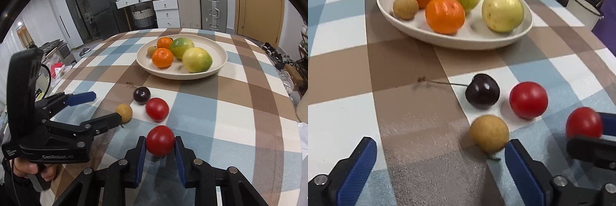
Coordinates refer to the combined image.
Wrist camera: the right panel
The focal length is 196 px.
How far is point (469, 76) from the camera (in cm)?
22.1
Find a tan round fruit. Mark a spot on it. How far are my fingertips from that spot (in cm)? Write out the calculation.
Where the fingertips would meet: pixel (439, 138), depth: about 13.1 cm
Tan round fruit: pixel (489, 133), depth: about 14.6 cm
Forward = object depth - fingertip depth = 14.6 - 13.1 = 1.5 cm
Right of the fingertips: about 3.8 cm
Down from the fingertips: about 0.1 cm
Straight-line distance = sqrt(forward^2 + right^2 + down^2) = sqrt(1.5^2 + 3.8^2 + 0.1^2) = 4.1 cm
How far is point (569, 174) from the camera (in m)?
0.152
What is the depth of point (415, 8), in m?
0.263
